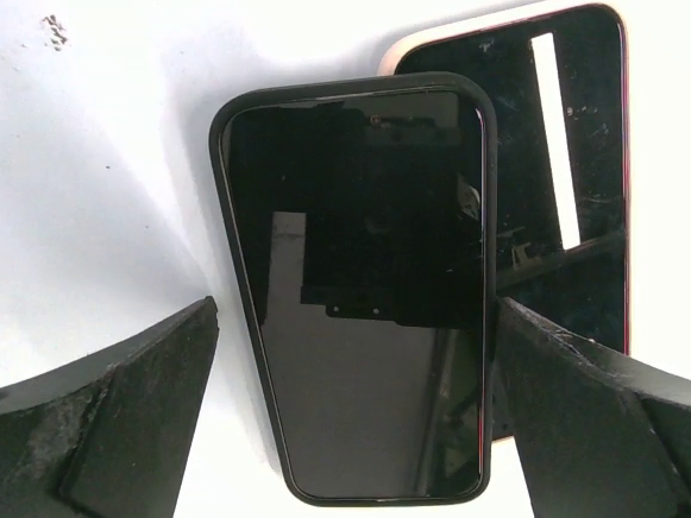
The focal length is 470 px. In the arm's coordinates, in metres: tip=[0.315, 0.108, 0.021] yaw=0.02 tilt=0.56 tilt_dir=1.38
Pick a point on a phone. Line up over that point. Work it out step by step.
Phone: pixel (357, 185)
Going straight down, the gripper lands at: (351, 304)
Error right in the picture ≈ 0.002 m
Error up in the picture ≈ 0.040 m
Picture right, in the arm's axes = (cos(yaw), sin(yaw)) = (cos(0.02), sin(0.02)) = (1.000, 0.020)
Picture up, in the arm's axes = (-sin(yaw), cos(yaw)) = (-0.020, 1.000)
Move = error right · picture right + error up · picture up = 0.002 · (1.000, 0.020) + 0.040 · (-0.020, 1.000) = (0.001, 0.040) m
New position = tip + move = (0.315, 0.108) + (0.001, 0.040) = (0.316, 0.148) m
Distance to move = √(0.001² + 0.040²) = 0.040 m
Lined up to begin with (within 0.02 m)? 0.040 ≥ 0.02, so no
